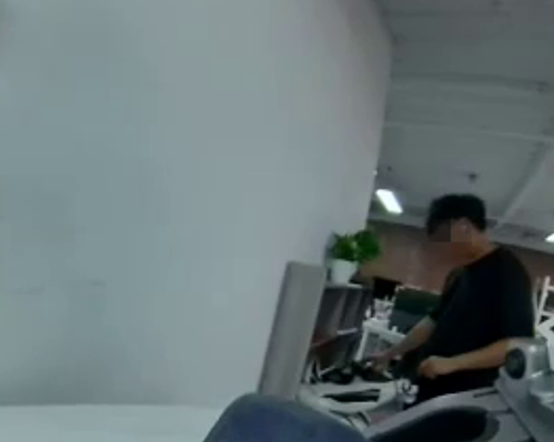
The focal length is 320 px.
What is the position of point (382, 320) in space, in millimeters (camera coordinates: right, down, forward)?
(1295, 1157, 3688)

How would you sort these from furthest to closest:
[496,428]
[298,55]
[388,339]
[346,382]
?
[388,339], [346,382], [298,55], [496,428]

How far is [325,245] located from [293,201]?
40.4 centimetres

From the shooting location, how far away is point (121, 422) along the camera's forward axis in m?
0.367

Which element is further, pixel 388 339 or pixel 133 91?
pixel 388 339

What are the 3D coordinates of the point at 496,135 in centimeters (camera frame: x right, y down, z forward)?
(216.6, -90.8, 299.5)

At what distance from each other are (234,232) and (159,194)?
10.67 inches

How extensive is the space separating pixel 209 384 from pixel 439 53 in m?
2.568

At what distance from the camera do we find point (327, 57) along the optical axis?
1234mm

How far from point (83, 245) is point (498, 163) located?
14.133ft

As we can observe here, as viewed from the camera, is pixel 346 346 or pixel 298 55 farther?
pixel 346 346

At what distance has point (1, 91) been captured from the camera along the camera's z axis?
12.95 inches

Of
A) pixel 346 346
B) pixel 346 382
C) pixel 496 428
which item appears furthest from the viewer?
pixel 346 346

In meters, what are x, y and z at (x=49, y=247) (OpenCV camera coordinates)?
(-0.341, 0.027, 0.406)

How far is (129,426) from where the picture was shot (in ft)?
1.195

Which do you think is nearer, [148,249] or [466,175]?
[148,249]

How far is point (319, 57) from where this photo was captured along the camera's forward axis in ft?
3.823

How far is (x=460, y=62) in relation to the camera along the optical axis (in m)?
2.203

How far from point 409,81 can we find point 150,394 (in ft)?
9.421

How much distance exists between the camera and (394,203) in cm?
489.4

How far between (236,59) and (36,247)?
61.9 cm

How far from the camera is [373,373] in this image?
1.251 m

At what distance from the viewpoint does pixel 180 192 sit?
0.642 metres
